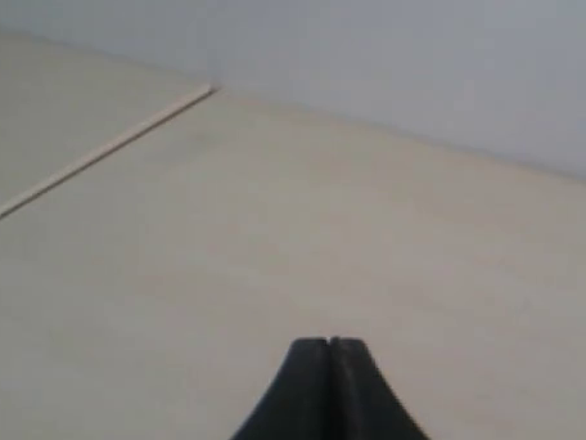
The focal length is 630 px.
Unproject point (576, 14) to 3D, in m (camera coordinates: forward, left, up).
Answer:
(0.580, -0.264, 0.191)

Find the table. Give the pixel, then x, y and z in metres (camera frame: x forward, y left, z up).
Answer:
(177, 270), at (0.455, 0.081, -0.036)

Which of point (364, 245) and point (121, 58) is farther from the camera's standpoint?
point (121, 58)

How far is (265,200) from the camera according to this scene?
551mm

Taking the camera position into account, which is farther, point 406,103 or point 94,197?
point 406,103

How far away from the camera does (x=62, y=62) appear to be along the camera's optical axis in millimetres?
789

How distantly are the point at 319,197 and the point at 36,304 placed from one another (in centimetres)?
25.0

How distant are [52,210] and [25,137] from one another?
5.44 inches

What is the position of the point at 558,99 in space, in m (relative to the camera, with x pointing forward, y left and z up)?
(0.622, -0.266, 0.120)

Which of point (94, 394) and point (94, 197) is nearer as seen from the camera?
point (94, 394)

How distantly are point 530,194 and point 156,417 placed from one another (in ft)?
1.40

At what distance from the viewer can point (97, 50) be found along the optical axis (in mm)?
824

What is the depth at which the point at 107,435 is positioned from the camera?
1.087 ft

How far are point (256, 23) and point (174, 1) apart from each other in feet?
0.35

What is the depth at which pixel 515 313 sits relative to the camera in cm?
44.7

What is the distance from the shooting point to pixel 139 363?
37.6cm

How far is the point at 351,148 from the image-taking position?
0.66m

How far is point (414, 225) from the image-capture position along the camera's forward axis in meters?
0.54
